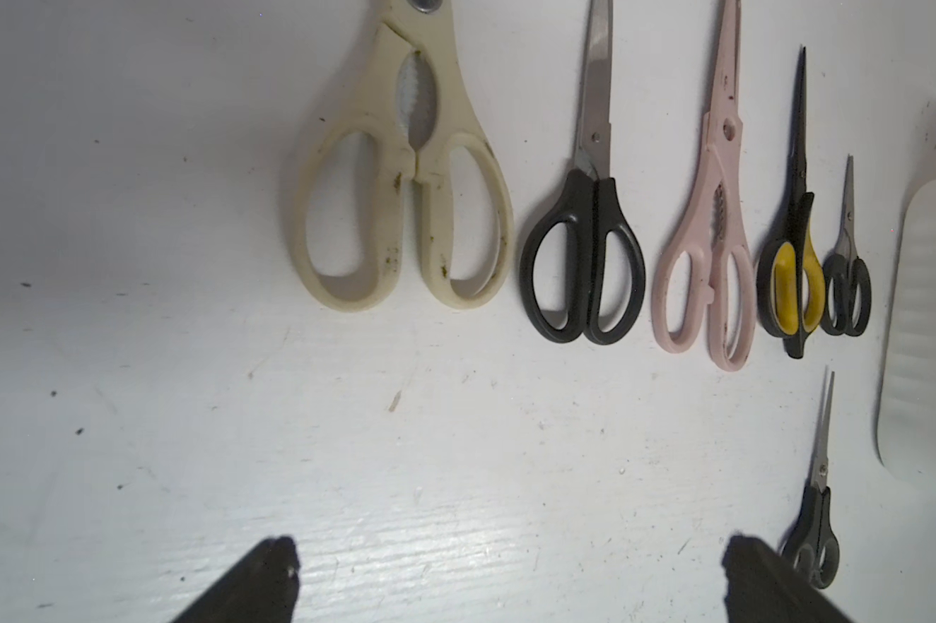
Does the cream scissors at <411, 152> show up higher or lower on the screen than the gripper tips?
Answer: higher
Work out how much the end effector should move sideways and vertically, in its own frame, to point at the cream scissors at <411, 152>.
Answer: left 37 mm, up 51 mm
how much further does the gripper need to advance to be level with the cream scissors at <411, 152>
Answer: 112 mm
